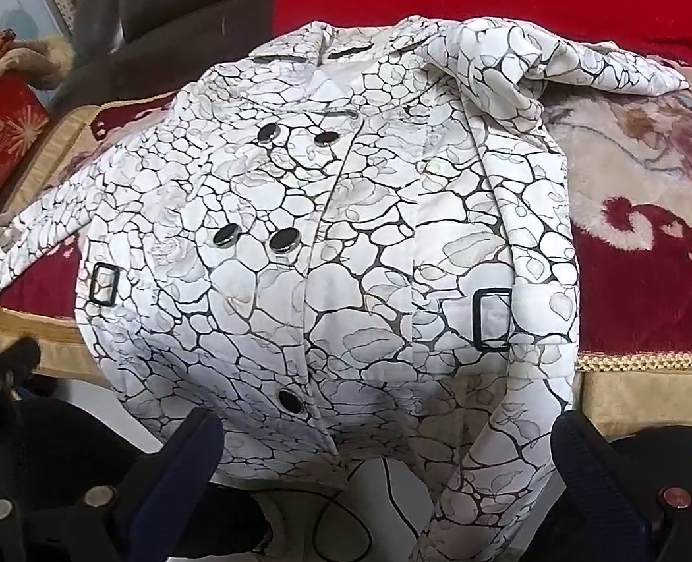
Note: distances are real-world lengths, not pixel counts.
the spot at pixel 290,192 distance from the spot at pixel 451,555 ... 32.3 cm.
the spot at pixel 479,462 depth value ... 23.1 cm.
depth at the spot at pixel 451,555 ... 25.8 cm.
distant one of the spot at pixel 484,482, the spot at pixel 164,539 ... The spot at pixel 484,482.
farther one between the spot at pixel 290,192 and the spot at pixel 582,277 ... The spot at pixel 290,192.
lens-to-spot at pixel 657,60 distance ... 35.7 cm.
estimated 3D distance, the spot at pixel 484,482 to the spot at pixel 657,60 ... 55.1 cm.
